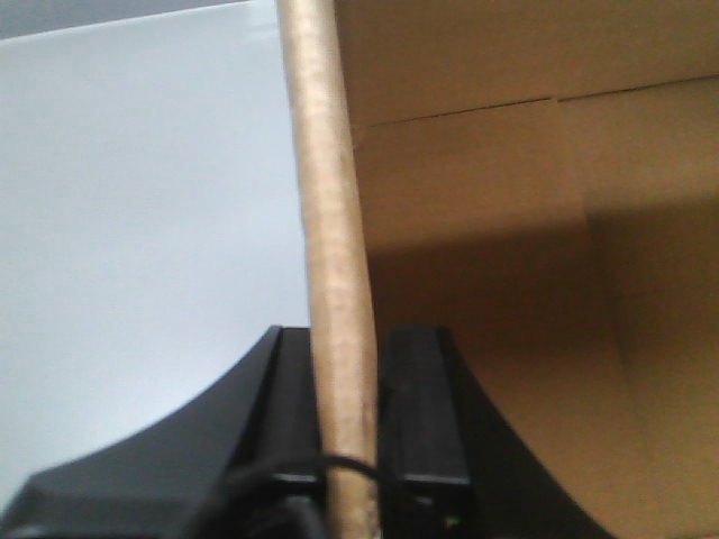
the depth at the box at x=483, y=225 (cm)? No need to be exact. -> 33
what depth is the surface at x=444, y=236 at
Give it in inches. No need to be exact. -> 13
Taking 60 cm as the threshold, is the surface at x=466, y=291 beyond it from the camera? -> no
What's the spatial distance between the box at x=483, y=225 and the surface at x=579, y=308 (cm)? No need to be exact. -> 7
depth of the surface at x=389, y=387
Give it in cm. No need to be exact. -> 9
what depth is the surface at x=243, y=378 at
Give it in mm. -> 88
